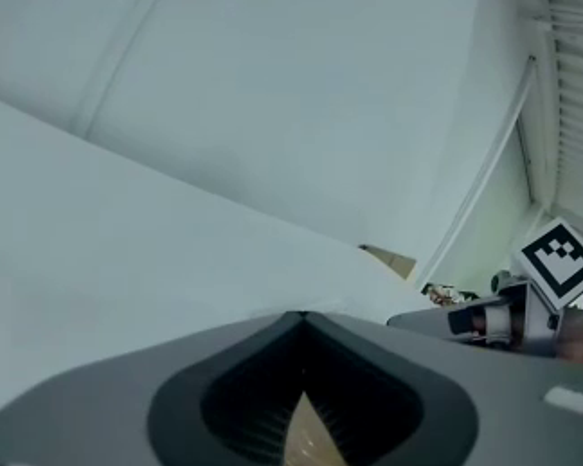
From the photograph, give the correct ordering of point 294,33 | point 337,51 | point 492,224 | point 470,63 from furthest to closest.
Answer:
1. point 492,224
2. point 470,63
3. point 337,51
4. point 294,33

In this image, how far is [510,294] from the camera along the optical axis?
19.1 cm

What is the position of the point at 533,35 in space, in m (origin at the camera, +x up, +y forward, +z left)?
(1.274, 1.152, -1.688)

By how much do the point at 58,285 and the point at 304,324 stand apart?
0.734ft

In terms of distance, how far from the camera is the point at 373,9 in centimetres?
64.1

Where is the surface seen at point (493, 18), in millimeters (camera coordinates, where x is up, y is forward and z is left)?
(1086, 943, -1093)

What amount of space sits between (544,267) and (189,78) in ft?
2.253

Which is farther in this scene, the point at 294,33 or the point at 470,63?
the point at 470,63

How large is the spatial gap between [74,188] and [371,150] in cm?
90.0

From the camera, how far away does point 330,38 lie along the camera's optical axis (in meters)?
0.636

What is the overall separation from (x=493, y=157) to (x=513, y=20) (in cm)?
91.5

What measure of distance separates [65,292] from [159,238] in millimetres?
163

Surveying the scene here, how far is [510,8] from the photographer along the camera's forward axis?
976 millimetres

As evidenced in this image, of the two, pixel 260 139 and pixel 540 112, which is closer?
pixel 260 139

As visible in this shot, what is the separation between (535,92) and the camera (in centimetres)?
164.3

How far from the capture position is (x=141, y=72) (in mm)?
480

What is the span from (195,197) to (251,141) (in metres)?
0.240

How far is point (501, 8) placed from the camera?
929 millimetres

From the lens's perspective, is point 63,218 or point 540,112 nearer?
point 63,218

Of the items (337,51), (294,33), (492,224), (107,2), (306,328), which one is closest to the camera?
(306,328)

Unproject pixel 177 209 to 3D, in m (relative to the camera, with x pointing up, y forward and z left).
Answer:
(0.037, 0.458, 0.201)

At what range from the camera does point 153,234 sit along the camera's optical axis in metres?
0.352

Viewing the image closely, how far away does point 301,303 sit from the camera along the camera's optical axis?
0.415m
